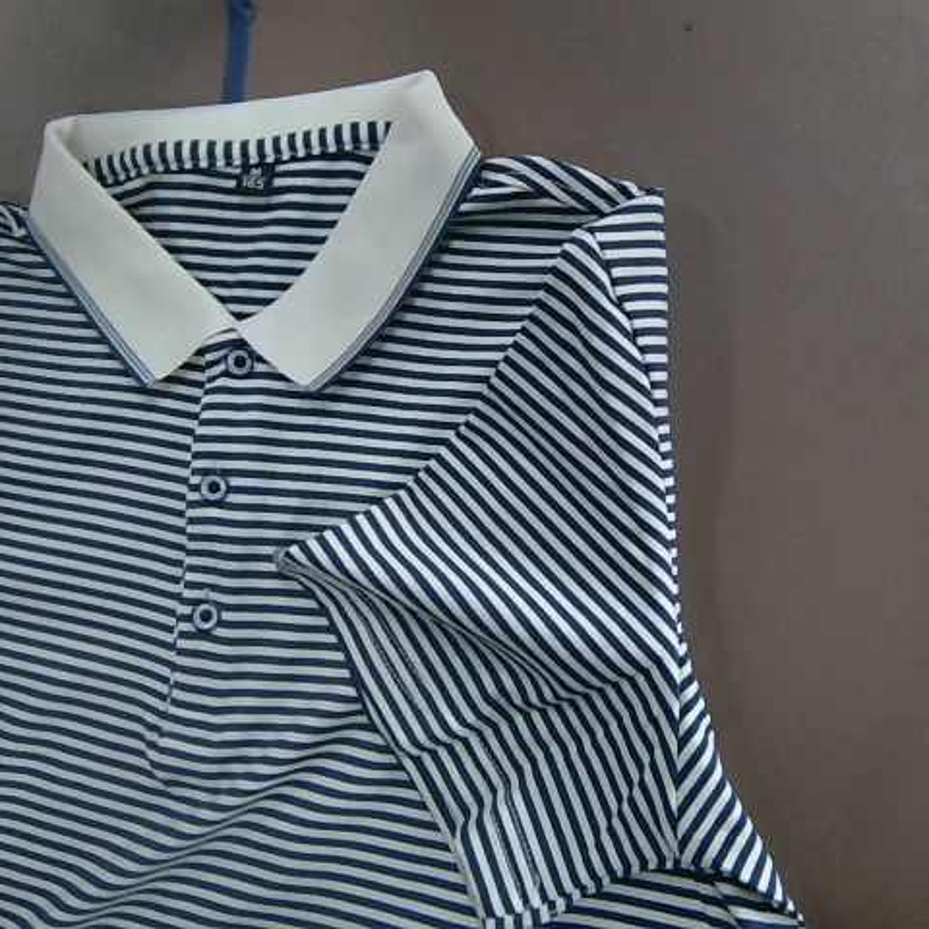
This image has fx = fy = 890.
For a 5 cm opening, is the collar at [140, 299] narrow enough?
No
